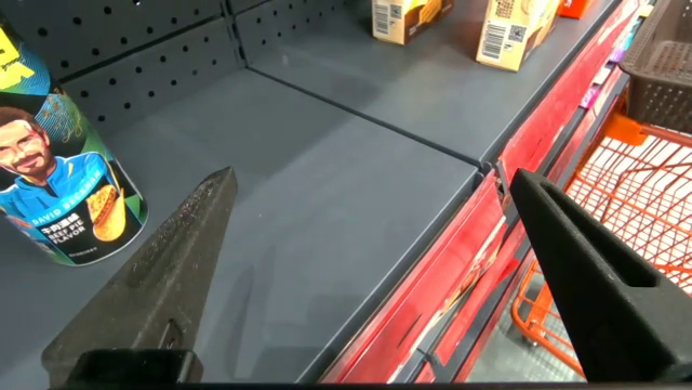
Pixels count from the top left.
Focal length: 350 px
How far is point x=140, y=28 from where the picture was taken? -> approx. 298 millimeters
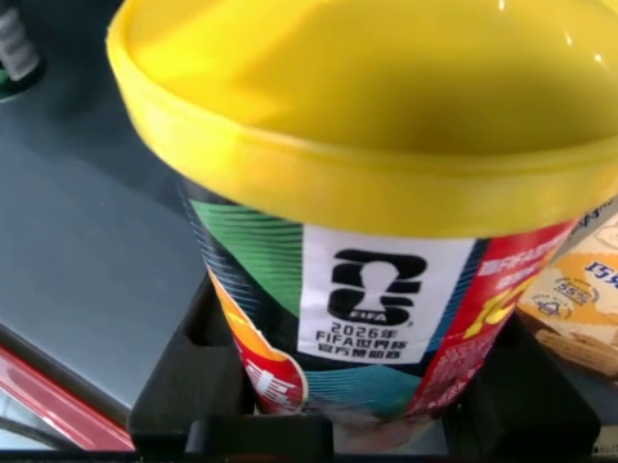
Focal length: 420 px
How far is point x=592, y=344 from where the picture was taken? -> approx. 230 millimeters
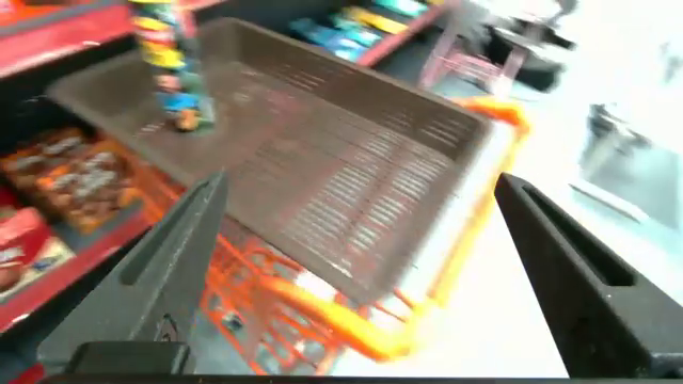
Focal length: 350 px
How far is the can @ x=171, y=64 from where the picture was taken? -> approx. 431 millimeters
